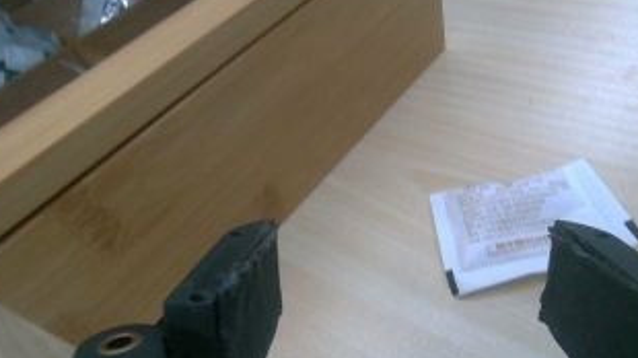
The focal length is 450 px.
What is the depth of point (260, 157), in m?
0.174
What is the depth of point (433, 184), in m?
0.199
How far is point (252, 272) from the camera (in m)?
0.080
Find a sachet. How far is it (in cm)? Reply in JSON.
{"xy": [511, 223], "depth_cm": 17.2}
